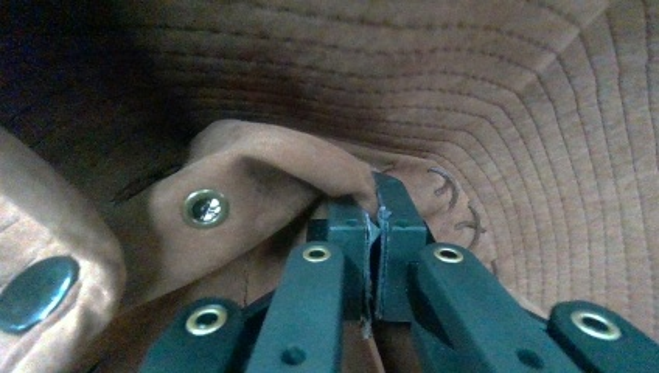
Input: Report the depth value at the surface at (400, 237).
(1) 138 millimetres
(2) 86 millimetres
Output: (2) 86 millimetres
